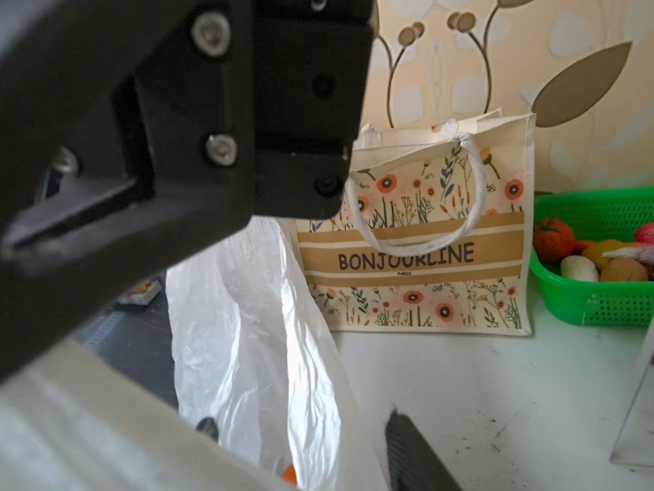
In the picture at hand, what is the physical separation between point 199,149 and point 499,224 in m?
0.53

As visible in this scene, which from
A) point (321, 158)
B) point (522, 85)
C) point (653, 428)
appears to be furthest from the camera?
point (522, 85)

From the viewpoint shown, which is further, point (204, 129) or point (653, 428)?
point (653, 428)

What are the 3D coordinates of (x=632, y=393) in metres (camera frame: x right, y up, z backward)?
(0.282, -0.129, -0.340)

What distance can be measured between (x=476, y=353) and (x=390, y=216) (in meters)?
0.23

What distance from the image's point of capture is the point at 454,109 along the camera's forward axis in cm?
63.3

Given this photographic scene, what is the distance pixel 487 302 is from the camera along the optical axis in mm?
569

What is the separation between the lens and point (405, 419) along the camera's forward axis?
3.60 inches

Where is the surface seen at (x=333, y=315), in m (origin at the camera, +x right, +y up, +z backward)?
(0.011, -0.119, -0.627)

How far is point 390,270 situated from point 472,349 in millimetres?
165

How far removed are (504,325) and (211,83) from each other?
59.6cm

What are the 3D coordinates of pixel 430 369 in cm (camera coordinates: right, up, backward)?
(15.5, -17.5, -53.0)

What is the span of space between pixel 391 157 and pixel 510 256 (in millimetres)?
234

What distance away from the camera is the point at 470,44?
0.58 m

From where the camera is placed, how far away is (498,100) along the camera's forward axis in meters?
0.62

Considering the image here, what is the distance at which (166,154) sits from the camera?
0.228 feet

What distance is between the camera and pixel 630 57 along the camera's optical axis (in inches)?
22.32

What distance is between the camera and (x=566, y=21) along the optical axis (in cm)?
55.3

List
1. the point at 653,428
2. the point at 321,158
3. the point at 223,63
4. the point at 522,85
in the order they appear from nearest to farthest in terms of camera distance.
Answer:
the point at 223,63 < the point at 321,158 < the point at 653,428 < the point at 522,85

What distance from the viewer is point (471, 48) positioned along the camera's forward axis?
585mm

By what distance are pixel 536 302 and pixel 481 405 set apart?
22.4 cm

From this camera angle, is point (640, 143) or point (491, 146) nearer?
point (491, 146)

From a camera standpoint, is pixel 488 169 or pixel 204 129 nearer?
pixel 204 129
